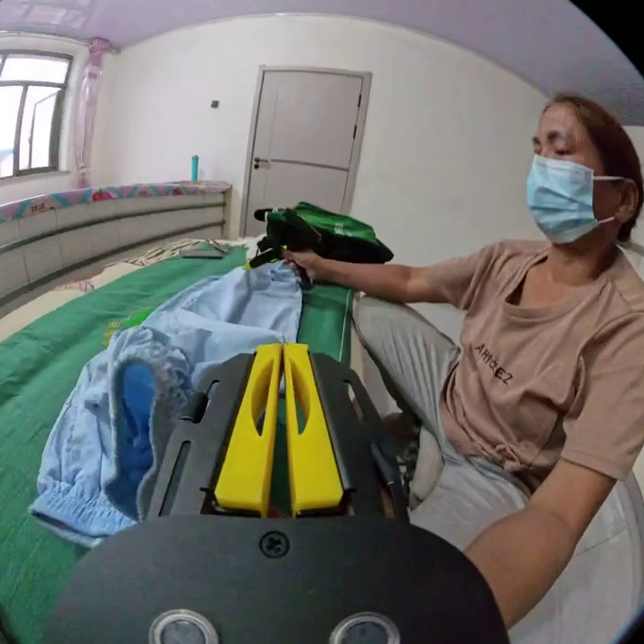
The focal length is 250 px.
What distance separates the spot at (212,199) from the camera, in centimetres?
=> 245.9 cm
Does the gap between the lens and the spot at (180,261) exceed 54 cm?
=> yes
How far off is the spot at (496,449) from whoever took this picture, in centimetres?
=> 39.9 cm
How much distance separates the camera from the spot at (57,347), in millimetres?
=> 378 mm
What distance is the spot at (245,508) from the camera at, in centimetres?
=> 5.4 cm
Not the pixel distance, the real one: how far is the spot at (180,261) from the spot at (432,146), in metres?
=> 2.703 m
